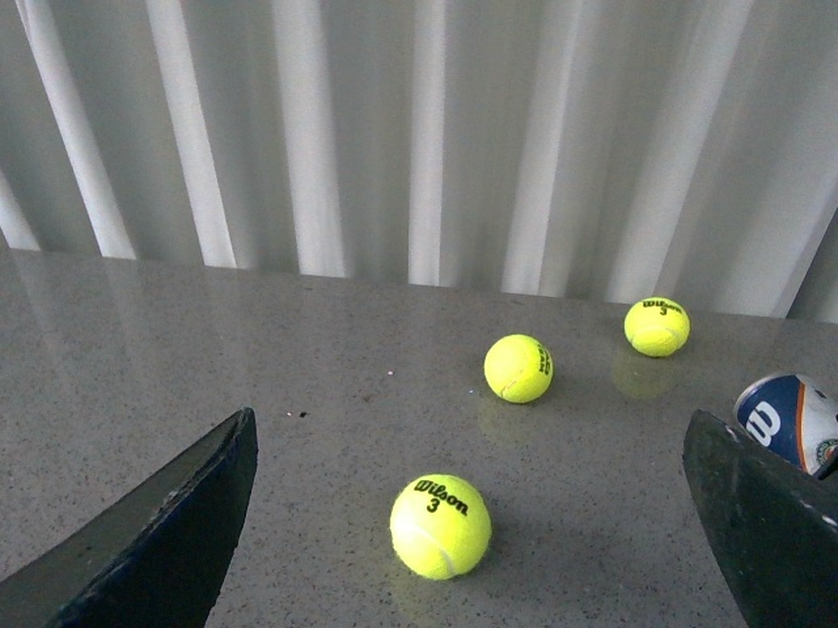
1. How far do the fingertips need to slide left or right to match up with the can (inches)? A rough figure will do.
right: 11
